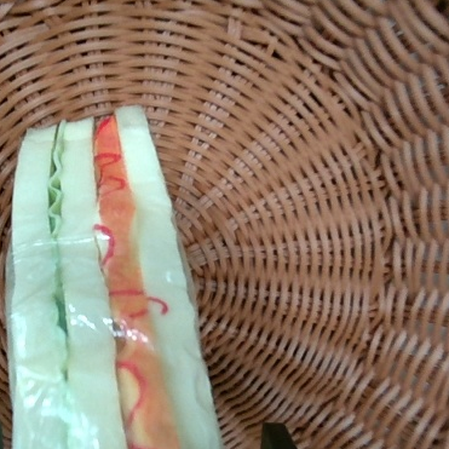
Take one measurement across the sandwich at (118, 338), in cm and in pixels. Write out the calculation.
Real span: about 5.1 cm
Edges: (9, 341), (198, 336)
Apparent span = sqrt((198 - 9)^2 + (341 - 336)^2) = 189 px
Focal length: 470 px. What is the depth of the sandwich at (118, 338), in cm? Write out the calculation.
Distance from the camera = focal length * real span / apparent span = 470 * 5.1 / 189 = 12.7 cm
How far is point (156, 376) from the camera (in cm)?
11.9
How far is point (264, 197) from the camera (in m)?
0.199
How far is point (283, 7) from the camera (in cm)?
17.5
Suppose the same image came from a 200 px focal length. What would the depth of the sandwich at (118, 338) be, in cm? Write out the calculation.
Distance from the camera = focal length * real span / apparent span = 200 * 5.1 / 189 = 5.4 cm
